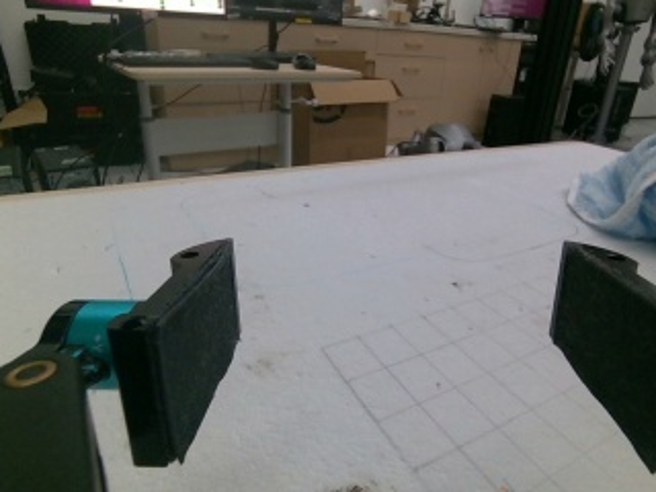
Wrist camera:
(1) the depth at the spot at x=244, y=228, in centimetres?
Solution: Its depth is about 32.2 cm.
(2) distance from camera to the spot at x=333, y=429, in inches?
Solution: It's 6.3 in away.
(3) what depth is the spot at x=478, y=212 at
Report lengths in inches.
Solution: Depth: 14.6 in.
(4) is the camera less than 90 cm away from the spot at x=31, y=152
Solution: No
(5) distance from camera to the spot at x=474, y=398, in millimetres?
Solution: 176 mm.
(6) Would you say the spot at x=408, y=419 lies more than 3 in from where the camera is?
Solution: Yes
